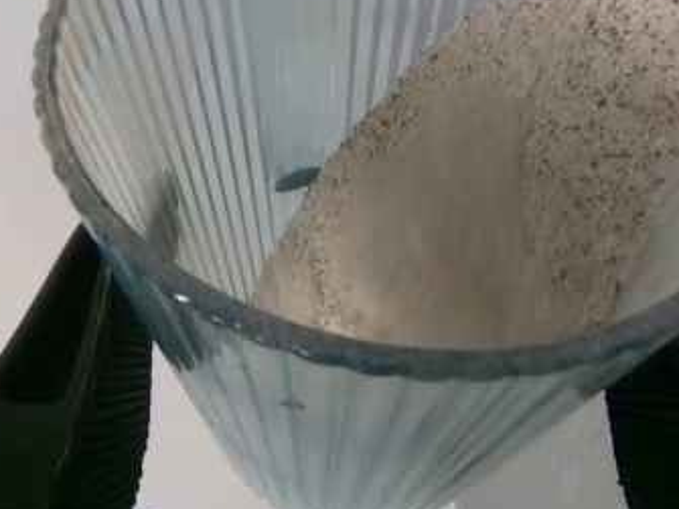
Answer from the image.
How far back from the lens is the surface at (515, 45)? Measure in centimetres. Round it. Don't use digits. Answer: Twelve centimetres
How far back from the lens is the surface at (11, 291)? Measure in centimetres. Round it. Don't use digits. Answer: Forty-two centimetres
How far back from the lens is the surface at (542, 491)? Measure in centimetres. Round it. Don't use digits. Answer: Fifty-five centimetres
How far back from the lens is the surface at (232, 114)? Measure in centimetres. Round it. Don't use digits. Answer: Thirteen centimetres
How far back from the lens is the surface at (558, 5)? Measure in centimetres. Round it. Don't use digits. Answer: Eleven centimetres
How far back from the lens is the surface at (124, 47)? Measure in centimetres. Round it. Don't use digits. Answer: Ten centimetres
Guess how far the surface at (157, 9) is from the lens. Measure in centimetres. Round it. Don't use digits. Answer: Ten centimetres
